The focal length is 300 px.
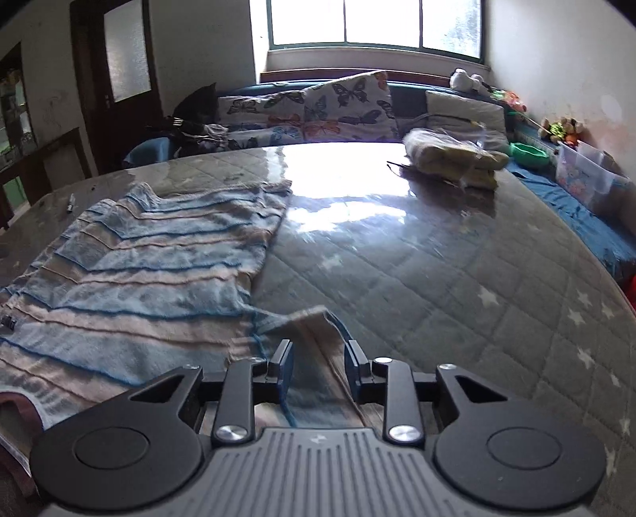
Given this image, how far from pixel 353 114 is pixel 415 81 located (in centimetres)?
85.4

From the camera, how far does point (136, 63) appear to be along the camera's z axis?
1.783m

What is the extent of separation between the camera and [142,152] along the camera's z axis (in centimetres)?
127.1

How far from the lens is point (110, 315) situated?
0.222 meters

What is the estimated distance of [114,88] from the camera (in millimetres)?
1840

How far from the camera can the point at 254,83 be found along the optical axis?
175.7 centimetres

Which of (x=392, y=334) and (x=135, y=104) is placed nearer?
(x=392, y=334)

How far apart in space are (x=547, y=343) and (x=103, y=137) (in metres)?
3.165

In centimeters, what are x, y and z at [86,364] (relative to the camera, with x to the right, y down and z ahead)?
(-18.7, 7.2, 17.7)

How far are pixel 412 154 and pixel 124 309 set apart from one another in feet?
1.435

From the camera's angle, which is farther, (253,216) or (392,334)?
(253,216)

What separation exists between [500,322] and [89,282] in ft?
1.354

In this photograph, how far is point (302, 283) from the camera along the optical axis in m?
0.251

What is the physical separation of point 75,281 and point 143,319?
6.01 inches

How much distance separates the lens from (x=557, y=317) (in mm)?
201

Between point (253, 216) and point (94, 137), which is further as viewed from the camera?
point (94, 137)

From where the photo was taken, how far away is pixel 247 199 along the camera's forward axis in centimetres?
36.6

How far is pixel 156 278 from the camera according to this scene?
0.861ft

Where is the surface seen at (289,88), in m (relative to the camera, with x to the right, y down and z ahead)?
(-0.184, -1.256, 1.688)

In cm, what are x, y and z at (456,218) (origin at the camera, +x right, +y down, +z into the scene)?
(16.8, -6.9, 32.5)

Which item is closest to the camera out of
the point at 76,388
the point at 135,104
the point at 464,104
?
the point at 76,388

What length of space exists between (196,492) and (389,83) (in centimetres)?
218.2

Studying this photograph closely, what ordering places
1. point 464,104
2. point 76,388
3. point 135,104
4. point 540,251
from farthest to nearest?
point 135,104
point 464,104
point 540,251
point 76,388
